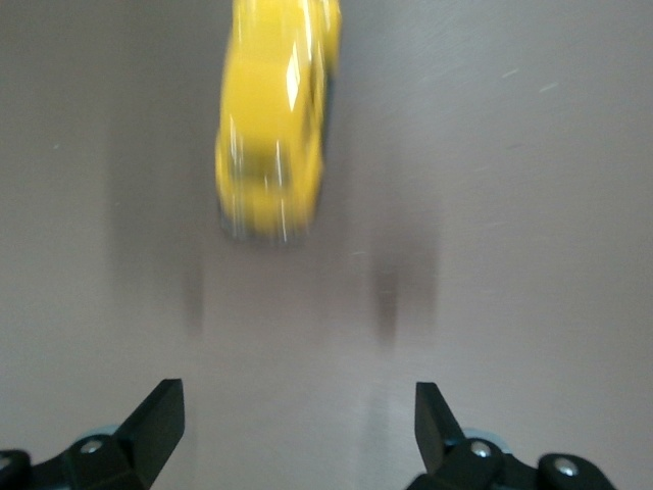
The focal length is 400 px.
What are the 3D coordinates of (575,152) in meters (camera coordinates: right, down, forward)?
(0.114, -0.043, 0.180)

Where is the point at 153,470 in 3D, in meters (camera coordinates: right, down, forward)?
(-0.055, 0.070, 0.123)

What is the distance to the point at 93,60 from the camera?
0.188m

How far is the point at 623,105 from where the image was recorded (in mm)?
179

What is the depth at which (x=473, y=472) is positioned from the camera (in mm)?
95

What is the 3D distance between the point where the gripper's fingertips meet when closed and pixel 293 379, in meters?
0.025

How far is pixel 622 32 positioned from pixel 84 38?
0.251 m

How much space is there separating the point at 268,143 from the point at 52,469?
0.376ft

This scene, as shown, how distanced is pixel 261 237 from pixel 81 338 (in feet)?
0.335

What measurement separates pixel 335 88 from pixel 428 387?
0.135 metres

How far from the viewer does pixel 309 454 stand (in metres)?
0.189

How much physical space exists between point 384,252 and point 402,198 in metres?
0.027

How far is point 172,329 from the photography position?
0.622ft

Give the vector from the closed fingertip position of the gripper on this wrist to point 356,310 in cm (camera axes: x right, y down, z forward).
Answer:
(2.4, -3.0, 2.2)

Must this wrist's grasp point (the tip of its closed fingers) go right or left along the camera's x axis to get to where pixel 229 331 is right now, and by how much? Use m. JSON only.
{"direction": "left", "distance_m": 0.037}

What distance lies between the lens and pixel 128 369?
0.626 feet

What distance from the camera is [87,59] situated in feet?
0.616

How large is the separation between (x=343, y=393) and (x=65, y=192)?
16.5 cm

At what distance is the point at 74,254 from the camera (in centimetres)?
19.0

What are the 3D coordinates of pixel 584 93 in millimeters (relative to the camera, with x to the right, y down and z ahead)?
(117, -70, 179)

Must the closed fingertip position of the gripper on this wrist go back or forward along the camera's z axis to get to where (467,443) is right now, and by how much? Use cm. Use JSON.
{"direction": "back", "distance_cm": 5.7}

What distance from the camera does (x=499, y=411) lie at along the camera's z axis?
18.5 centimetres
